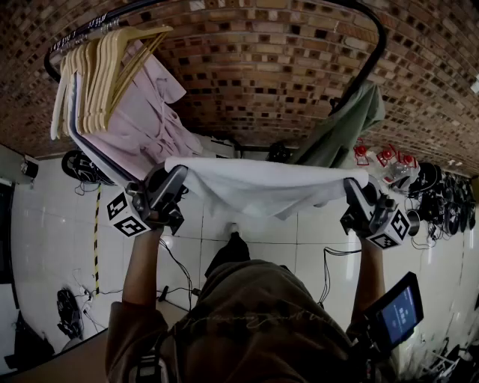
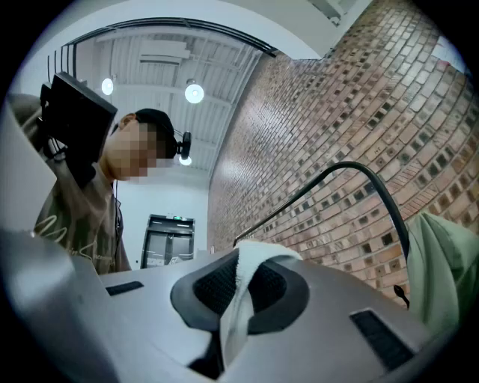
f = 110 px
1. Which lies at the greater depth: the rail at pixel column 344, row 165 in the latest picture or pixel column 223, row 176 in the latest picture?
pixel column 223, row 176 in the latest picture
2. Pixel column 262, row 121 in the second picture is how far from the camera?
about 1.43m
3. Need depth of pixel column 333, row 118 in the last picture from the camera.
about 0.53m
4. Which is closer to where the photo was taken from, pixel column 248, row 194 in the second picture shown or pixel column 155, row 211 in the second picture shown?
pixel column 248, row 194 in the second picture shown
